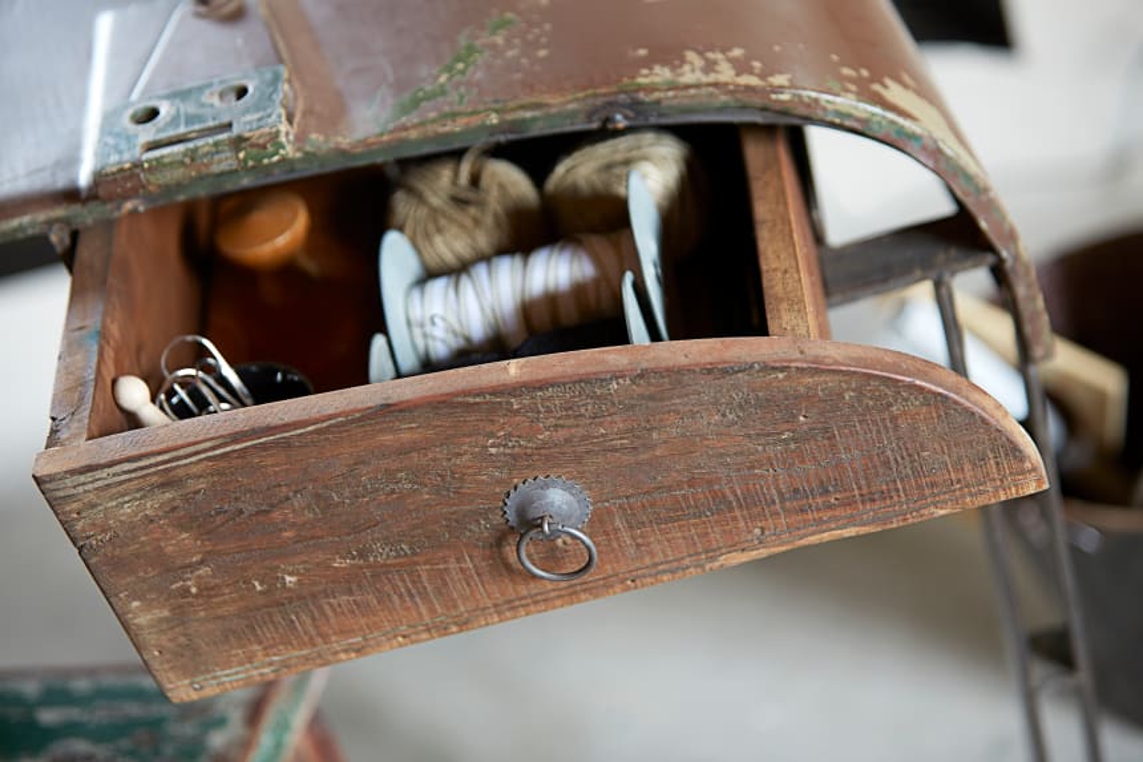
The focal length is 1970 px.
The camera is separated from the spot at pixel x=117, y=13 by 88.3 cm.
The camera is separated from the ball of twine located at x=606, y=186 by 86.5 cm.
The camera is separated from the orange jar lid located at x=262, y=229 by 93.1 cm.
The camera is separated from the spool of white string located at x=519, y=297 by 83.8 cm.
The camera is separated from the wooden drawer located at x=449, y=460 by 72.8 cm.
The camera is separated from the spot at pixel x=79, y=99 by 83.8 cm.
